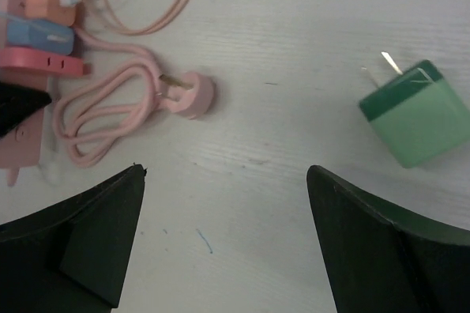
(1) If a robot used the plug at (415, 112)'s position as its estimate of where the blue charger is, which way would that estimate be off in the image, right or left?
A: right
B: left
Solution: A: right
(2) If the camera image were flipped horizontally, on which side of the blue charger would the plug appear, left or right?
A: left
B: right
Solution: A: left
(3) If a banner gradually covered the image from the top down, which of the plug or the blue charger would be hidden first?
A: the blue charger
B: the plug
Solution: A: the blue charger
(4) Would the blue charger have a smaller row number than the plug in an image array where row 0 is the top?
A: yes
B: no
Solution: A: yes
